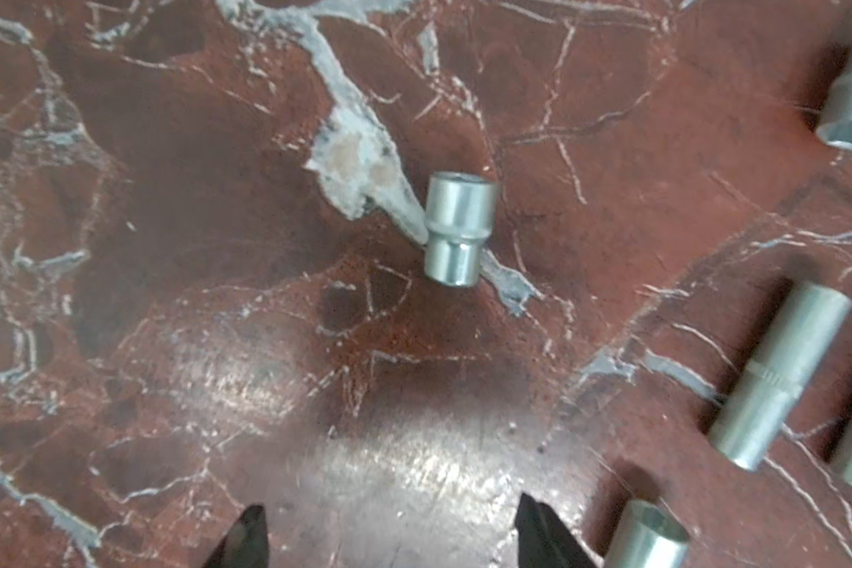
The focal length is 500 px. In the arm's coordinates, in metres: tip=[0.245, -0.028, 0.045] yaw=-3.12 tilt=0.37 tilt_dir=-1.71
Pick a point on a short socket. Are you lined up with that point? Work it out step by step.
Short socket: at (458, 229)
Going straight down, the gripper lands at: (387, 435)
Offset right in the image: about 0.015 m
Offset up in the image: about 0.052 m
Image right, in the arm's axes = (cos(yaw), sin(yaw)) = (cos(-3.12), sin(-3.12)) = (-1.000, -0.022)
Image up, in the arm's axes = (-sin(yaw), cos(yaw)) = (0.022, -1.000)
Move = offset right * image right + offset up * image up = 0.015 * (-1.000, -0.022) + 0.052 * (0.022, -1.000) = (-0.014, -0.052) m
Goal = tip + move = (0.245, -0.028) + (-0.014, -0.052) = (0.231, -0.080) m
Distance to move = sqrt((-0.014)^2 + (-0.052)^2) = 0.054 m
Lined up (within 0.02 m)? 0.054 >= 0.02, so no
